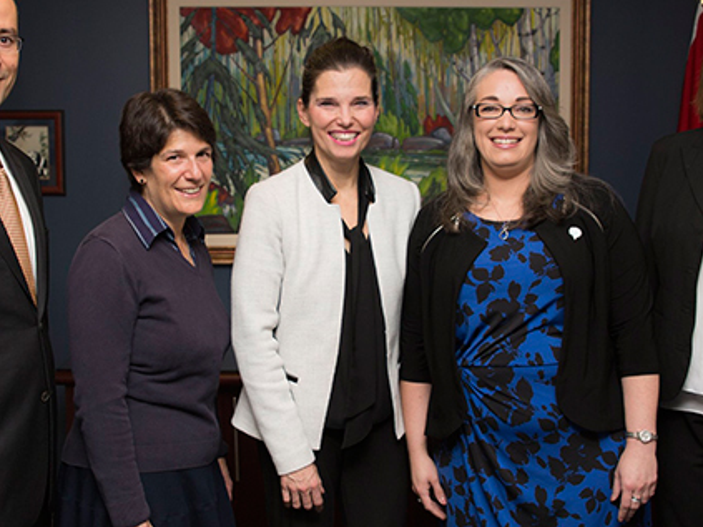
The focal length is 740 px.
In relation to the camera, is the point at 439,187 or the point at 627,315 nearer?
the point at 627,315

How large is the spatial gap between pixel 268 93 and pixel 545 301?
2.21 meters

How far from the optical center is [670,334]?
6.22ft

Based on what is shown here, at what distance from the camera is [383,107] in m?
3.53

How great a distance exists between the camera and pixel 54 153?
349cm

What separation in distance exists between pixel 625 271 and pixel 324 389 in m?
0.76

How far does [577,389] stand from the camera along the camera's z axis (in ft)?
5.48

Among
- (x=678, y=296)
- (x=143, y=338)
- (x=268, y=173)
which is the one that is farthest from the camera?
(x=268, y=173)

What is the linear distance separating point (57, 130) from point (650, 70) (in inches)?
113

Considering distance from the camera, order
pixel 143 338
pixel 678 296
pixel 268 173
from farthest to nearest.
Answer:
pixel 268 173
pixel 678 296
pixel 143 338

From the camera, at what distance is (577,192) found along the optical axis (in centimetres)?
176

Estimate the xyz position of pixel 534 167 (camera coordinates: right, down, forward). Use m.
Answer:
(0.45, -0.24, 1.80)

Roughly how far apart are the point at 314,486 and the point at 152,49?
2430mm

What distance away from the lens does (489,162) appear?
5.85 ft

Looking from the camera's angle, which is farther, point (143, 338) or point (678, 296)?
point (678, 296)

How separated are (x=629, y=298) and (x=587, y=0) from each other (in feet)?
7.43

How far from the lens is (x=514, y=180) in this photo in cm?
181

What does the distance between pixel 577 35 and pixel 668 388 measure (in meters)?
2.17

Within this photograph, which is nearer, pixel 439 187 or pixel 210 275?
pixel 210 275

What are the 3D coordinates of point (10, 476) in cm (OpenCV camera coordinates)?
(-71, 44, 154)

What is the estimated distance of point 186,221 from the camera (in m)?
1.85

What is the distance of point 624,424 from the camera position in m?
1.73

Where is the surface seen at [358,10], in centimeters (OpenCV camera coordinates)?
(3, -120, 348)
